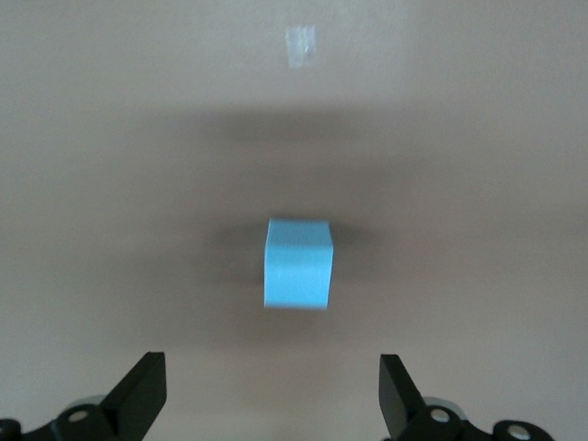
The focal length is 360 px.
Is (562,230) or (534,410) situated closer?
(562,230)

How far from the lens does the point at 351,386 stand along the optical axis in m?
0.46

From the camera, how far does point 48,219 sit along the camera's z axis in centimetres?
36.4

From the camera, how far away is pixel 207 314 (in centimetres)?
41.1

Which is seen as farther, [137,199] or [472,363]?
[472,363]

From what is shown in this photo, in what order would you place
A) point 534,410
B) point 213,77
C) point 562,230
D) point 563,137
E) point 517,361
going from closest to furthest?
point 213,77 < point 563,137 < point 562,230 < point 517,361 < point 534,410

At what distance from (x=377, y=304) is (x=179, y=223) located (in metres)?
0.23

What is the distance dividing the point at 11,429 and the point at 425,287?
37.5 cm

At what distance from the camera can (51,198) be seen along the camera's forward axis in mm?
355

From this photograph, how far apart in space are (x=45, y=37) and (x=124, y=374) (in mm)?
370

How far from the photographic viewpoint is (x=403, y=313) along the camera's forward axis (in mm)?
413

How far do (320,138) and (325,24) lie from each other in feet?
0.30

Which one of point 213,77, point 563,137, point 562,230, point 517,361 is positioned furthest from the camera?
point 517,361

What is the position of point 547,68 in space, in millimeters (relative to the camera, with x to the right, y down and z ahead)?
(220, -132, 312)

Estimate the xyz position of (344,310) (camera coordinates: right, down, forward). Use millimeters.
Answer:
(57, 102, 411)

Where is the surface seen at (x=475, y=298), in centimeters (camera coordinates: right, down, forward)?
(20.5, 8.8, 40.5)

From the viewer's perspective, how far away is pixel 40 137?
332 millimetres

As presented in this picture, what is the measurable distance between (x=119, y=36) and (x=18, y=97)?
0.357 ft

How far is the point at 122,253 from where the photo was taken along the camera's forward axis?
1.246 ft

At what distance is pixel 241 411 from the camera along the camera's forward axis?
0.47m

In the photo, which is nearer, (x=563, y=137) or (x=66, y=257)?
(x=563, y=137)

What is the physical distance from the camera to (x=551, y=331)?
42.5cm

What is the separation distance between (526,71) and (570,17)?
4.8cm
